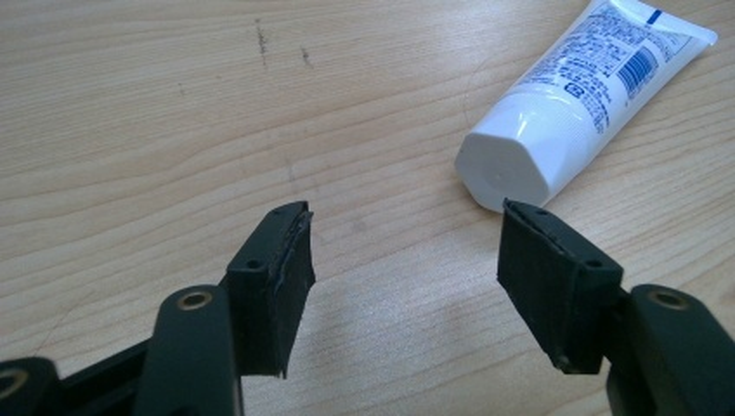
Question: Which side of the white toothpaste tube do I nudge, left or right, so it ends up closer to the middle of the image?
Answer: right

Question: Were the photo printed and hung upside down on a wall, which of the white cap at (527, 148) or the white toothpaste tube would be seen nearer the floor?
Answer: the white toothpaste tube

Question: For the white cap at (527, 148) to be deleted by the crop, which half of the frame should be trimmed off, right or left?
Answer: right

